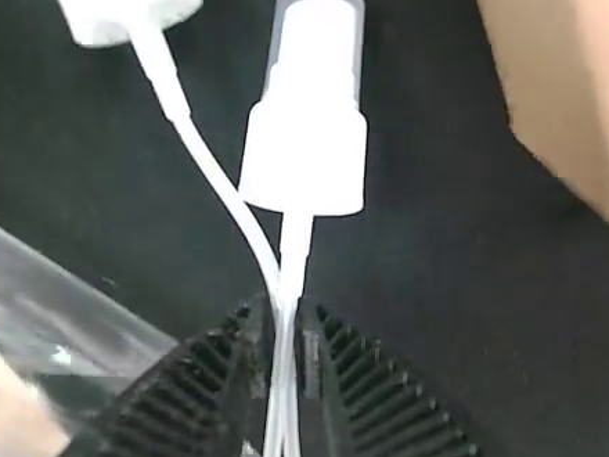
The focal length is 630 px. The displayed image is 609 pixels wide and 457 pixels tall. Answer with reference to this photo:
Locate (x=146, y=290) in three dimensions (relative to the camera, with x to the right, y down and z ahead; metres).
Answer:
(-0.041, 0.016, 0.165)

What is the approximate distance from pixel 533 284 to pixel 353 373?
0.074 meters

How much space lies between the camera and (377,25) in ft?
0.464

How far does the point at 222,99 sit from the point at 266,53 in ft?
0.048

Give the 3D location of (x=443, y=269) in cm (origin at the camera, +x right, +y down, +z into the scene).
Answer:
(3.6, 1.1, 16.3)

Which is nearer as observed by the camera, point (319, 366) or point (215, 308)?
point (319, 366)

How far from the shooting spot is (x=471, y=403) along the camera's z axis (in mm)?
178

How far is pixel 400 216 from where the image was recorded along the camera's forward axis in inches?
6.18

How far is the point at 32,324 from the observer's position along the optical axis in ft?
0.552

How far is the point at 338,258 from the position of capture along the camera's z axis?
0.160m

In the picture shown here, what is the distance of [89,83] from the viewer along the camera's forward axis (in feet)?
0.480

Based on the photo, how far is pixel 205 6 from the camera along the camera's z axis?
0.456ft

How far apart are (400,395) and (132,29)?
87 mm

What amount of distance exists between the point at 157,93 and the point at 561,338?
0.124 metres

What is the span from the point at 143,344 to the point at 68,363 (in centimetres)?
2.1

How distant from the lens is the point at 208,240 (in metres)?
0.159

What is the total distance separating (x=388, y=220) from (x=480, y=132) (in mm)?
31

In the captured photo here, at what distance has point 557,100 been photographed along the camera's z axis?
0.366ft

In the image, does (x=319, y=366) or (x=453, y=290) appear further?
(x=453, y=290)

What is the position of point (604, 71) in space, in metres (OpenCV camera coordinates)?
(0.043, -0.023, 0.089)

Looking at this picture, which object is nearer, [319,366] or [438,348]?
[319,366]
